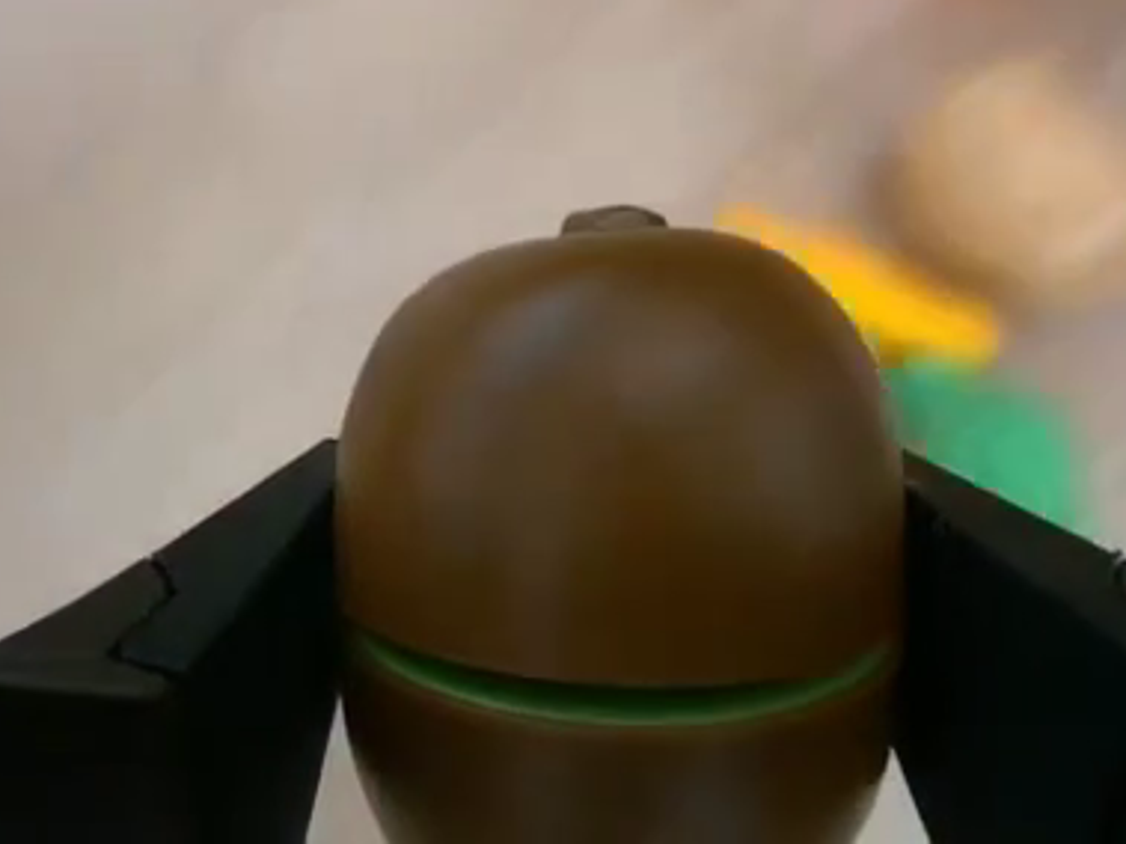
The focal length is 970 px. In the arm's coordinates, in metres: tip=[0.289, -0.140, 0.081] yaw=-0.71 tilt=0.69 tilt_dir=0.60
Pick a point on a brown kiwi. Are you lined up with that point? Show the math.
Brown kiwi: at (616, 521)
Where the gripper would land if lowered straight down: (573, 487)
Offset right in the picture ≈ -0.008 m, after correcting for the viewing angle (in raw pixels, the point is right of the landing spot)
Offset up in the picture ≈ -0.008 m
Picture right, in the arm's axes = (cos(yaw), sin(yaw)) = (cos(-0.71), sin(-0.71)) = (0.758, -0.652)
Picture up, in the arm's axes = (-sin(yaw), cos(yaw)) = (0.652, 0.758)
Move = offset right × picture right + offset up × picture up = -0.008 × (0.758, -0.652) + (-0.008) × (0.652, 0.758) = (-0.011, -0.001) m
New position = tip + move = (0.289, -0.140) + (-0.011, -0.001) = (0.278, -0.141) m
Distance to move = √((-0.011)² + (-0.001)²) = 0.011 m
Lined up (within 0.02 m)? 0.011 < 0.02, so yes
